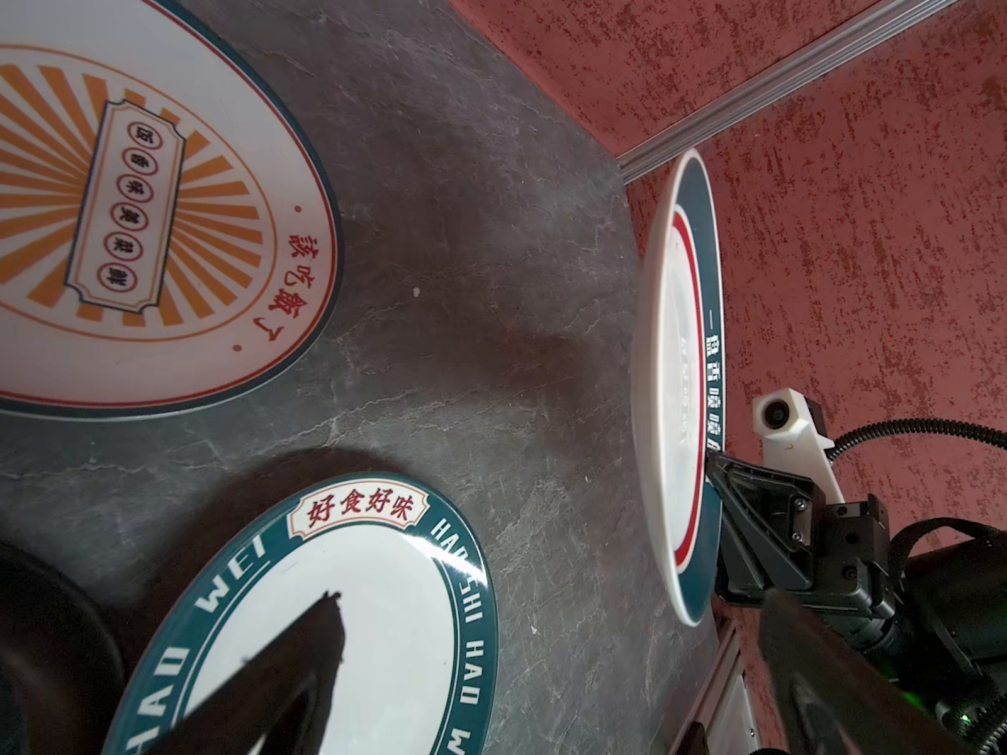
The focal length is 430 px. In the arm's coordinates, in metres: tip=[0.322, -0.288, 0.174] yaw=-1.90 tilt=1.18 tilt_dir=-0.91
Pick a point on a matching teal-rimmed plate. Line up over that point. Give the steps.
Matching teal-rimmed plate: pixel (369, 538)
Spot straight below the gripper: (254, 603)
Error right in the image: about 0.049 m
Error up in the image: about 0.026 m
Image right, in the arm's axes = (cos(yaw), sin(yaw)) = (cos(-1.90), sin(-1.90)) = (-0.323, -0.946)
Image up, in the arm's axes = (-sin(yaw), cos(yaw)) = (0.946, -0.323)
Move = error right * image right + error up * image up = 0.049 * (-0.323, -0.946) + 0.026 * (0.946, -0.323) = (0.009, -0.055) m
Goal = tip + move = (0.322, -0.288) + (0.009, -0.055) = (0.331, -0.343) m
Length of the move = sqrt(0.009^2 + (-0.055)^2) = 0.056 m
Lined up to begin with (within 0.02 m)? 0.056 >= 0.02, so no
